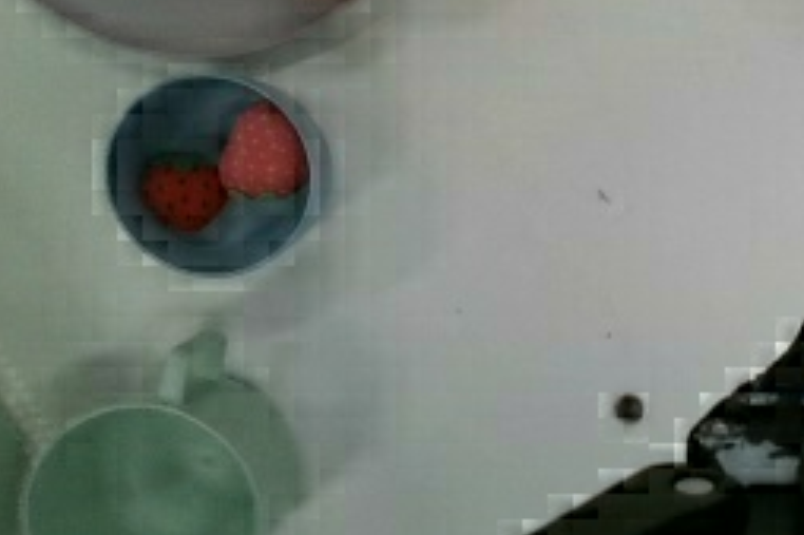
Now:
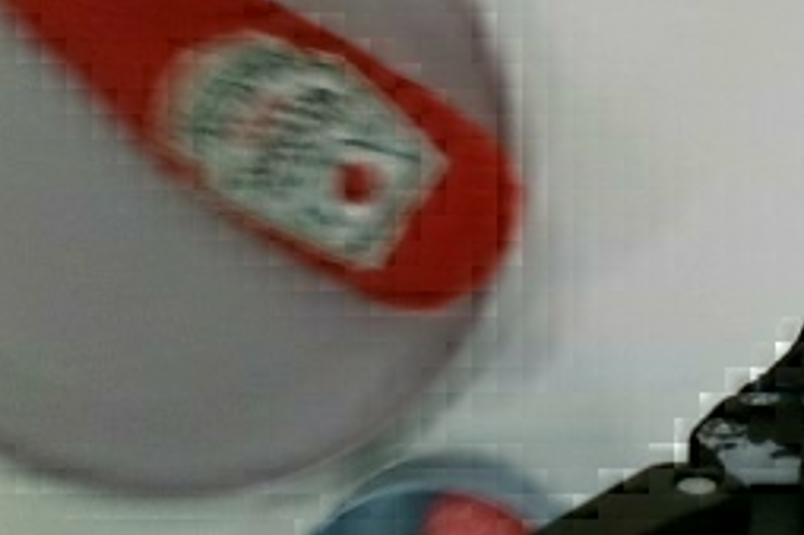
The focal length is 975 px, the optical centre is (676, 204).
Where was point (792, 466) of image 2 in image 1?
on the gripper
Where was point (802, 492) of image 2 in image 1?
on the gripper
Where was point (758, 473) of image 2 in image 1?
on the gripper
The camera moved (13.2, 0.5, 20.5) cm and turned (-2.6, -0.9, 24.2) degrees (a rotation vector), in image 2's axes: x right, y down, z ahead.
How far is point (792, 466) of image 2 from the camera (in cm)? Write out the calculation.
In image 1: it moves with the camera, so can't triangulate
Estimated depth ≈ 11.6 cm
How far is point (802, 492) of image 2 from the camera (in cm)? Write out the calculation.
In image 1: it moves with the camera, so can't triangulate
Estimated depth ≈ 10.9 cm
